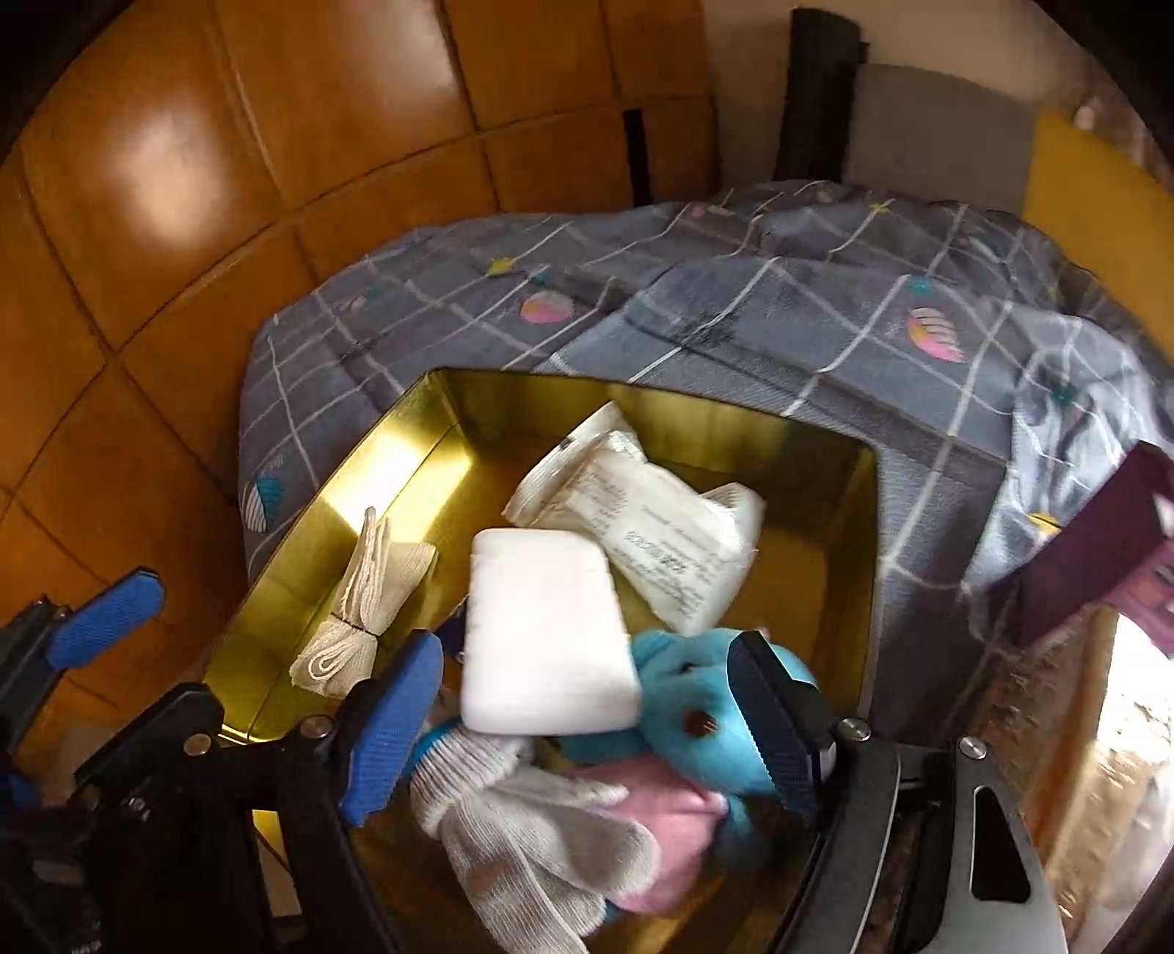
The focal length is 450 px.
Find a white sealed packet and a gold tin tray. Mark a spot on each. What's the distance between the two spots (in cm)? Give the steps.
White sealed packet: at (661, 544), depth ≈ 19.7 cm
Gold tin tray: at (844, 529), depth ≈ 20.5 cm
Difference in the image plane ≈ 10.0 cm
Depth difference = 20.5 − 19.7 = 0.8 cm
Straight-line distance = √(difference in the image plane² + depth difference²) = √(10.0² + 0.8²) = 10.0 cm
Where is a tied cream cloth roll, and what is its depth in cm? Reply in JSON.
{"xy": [367, 602], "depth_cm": 20.7}
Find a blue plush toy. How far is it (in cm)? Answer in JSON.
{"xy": [690, 698], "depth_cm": 12.3}
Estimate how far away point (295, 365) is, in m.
0.459
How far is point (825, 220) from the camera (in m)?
0.411
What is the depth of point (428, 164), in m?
0.615
